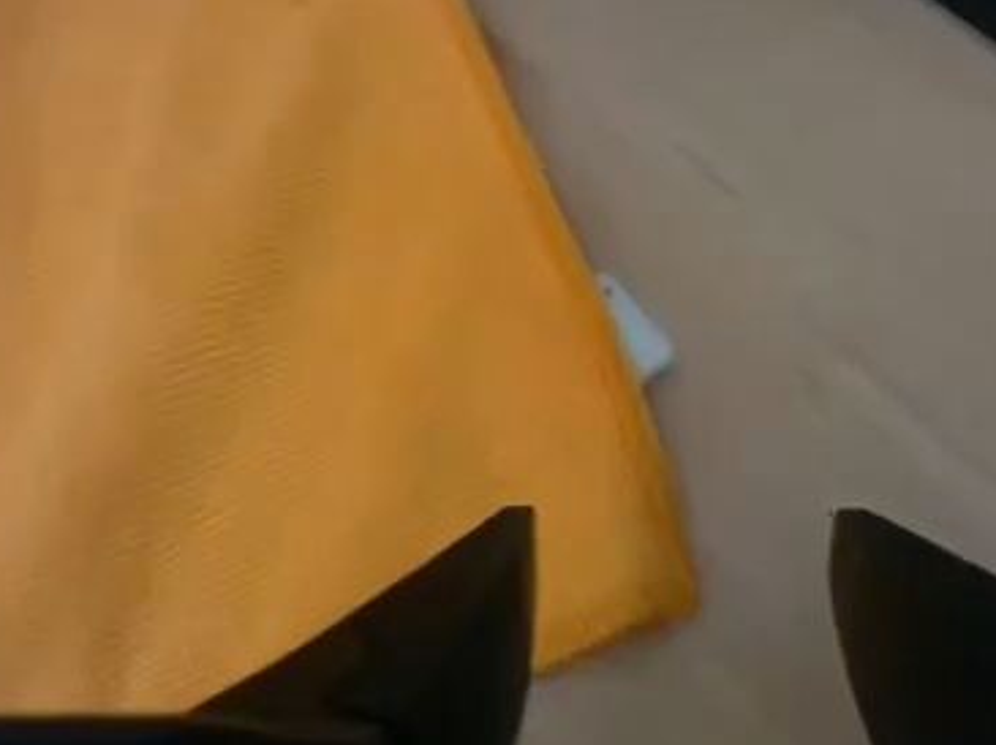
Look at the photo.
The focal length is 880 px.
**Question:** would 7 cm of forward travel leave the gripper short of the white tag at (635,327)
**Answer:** No.

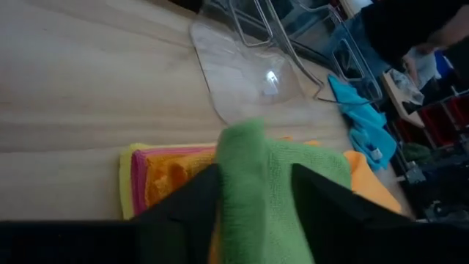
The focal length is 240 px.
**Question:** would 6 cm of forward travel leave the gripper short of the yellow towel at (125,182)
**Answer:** No.

